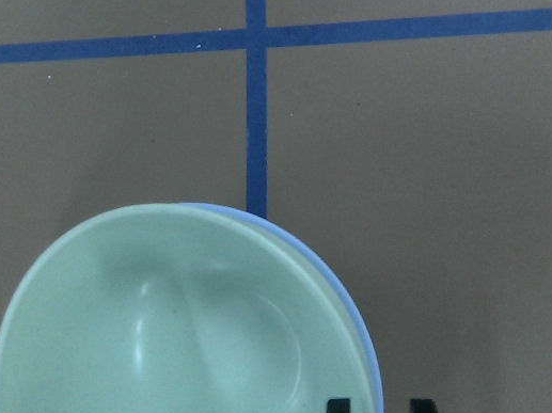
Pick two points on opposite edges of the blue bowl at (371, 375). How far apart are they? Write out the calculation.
Real size ≈ 12.6 cm
Edges: (6, 310), (357, 310)
Size in the image = 357 - 6 = 351 px
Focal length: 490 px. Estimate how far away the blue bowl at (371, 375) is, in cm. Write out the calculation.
Distance = focal length × real size / size in the image = 490 × 12.6 / 351 = 17.6 cm
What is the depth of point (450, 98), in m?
0.225
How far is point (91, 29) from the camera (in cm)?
25.2
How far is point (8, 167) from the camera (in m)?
0.252
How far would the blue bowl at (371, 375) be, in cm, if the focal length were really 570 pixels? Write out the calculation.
Distance = focal length × real size / size in the image = 570 × 12.6 / 351 = 20.5 cm
